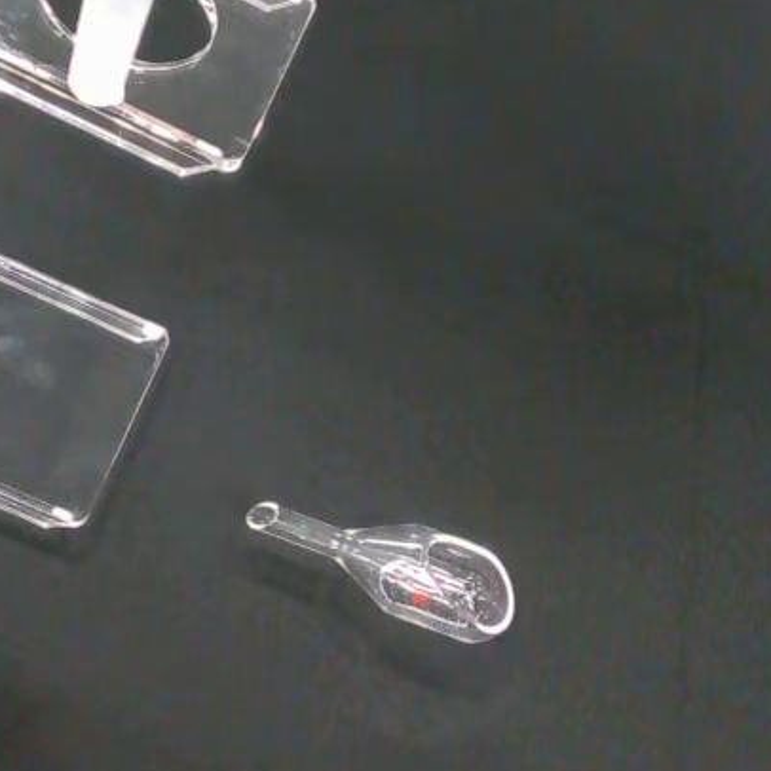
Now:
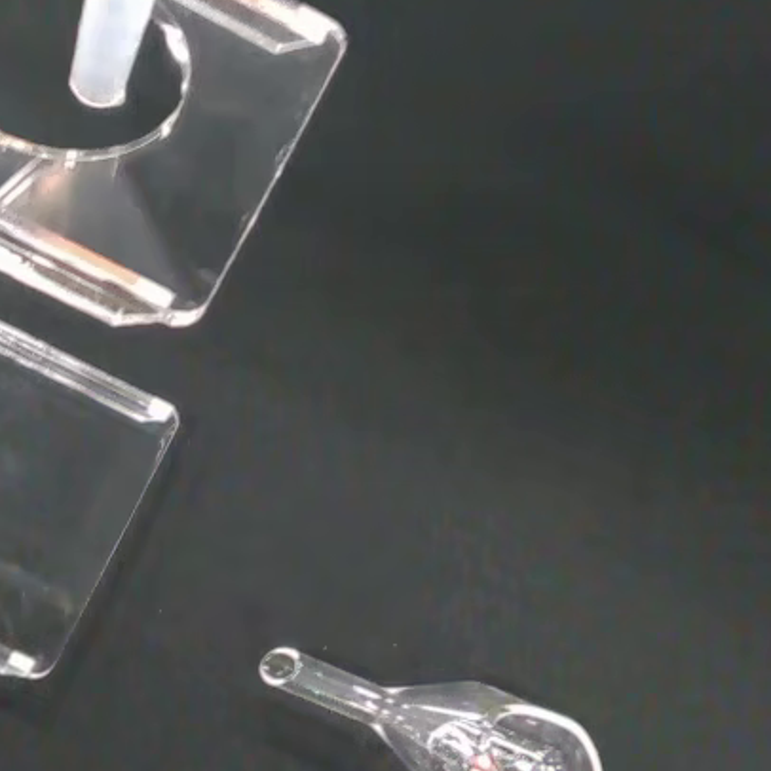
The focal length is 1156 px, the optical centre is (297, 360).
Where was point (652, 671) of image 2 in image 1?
[549, 526]
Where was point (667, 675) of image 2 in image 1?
[561, 529]
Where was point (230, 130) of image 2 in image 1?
[243, 56]
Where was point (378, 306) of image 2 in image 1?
[319, 256]
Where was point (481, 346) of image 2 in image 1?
[403, 287]
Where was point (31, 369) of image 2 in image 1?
[46, 302]
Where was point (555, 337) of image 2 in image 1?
[461, 280]
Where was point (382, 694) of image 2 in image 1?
[342, 533]
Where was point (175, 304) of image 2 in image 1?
[224, 156]
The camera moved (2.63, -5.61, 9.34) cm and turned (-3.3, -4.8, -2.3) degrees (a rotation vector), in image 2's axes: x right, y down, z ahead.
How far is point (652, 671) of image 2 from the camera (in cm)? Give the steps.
In image 1: (549, 526)
Lens distortion: small
Corrected for the turn = (549, 526) rotated by (3.3, 4.8, 2.3) degrees = (645, 473)
Parallax in y = 473 - 671 = -198 px
Pixels from centre = 473 - 360 = 113 px
Depth = (focal length * move down - pixels from centre * move ahead) / parallax = (1156 * (-5.61) - 113 * 9.34) / (-198) = (-6485.16 - 1055.42) / (-198) = -7540.58 / (-198) = 38.1 cm
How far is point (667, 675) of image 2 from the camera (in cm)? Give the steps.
In image 1: (561, 529)
Lens distortion: small
Corrected for the turn = (561, 529) rotated by (3.3, 4.8, 2.3) degrees = (657, 477)
Parallax in y = 477 - 675 = -198 px
Pixels from centre = 477 - 360 = 117 px
Depth = (focal length * move down - pixels from centre * move ahead) / parallax = (1156 * (-5.61) - 117 * 9.34) / (-198) = (-6485.16 - 1092.78) / (-198) = -7577.94 / (-198) = 38.3 cm
